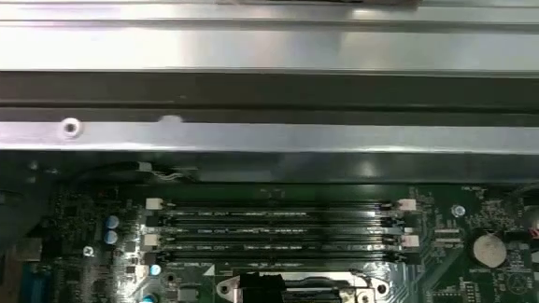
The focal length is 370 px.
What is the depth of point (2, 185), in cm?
14.8
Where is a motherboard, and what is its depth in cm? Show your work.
Location: (430, 261)
Edges: (24, 273), (533, 274)
Span in the image = √((533 - 24)² + (274 - 273)²) = 509 px
Physical span ≈ 30.9 cm
Depth = focal length × physical span / span in the image = 370 × 30.9 / 509 = 22.5 cm
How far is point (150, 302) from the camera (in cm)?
21.3
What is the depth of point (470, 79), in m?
0.089
